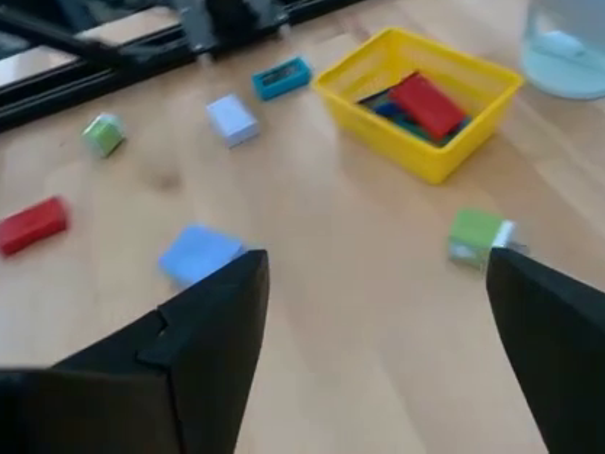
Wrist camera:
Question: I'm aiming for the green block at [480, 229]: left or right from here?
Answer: I'd say right.

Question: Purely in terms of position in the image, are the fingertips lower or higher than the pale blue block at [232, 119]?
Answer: In the image, the fingertips appear lower than the pale blue block at [232, 119].

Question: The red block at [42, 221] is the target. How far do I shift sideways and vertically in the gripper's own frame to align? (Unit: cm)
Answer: In the gripper's frame, pointing the fingers straight at the red block at [42, 221] calls for a shift of 28.5cm to the left and 12.1cm down.

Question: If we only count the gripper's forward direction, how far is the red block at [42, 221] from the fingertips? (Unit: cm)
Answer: 29.7cm or so.

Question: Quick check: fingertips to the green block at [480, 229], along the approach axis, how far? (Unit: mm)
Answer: About 204mm.

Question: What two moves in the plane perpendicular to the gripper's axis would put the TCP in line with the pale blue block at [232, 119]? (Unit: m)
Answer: It's 0.120m to the left and 0.044m down.

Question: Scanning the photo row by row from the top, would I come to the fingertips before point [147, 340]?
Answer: Yes.

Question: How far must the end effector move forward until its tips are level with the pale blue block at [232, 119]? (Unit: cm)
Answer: 37.8cm more.

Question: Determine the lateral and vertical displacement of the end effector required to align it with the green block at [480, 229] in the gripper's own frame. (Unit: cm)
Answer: Move the gripper 8.8cm to the right and 8.5cm down.

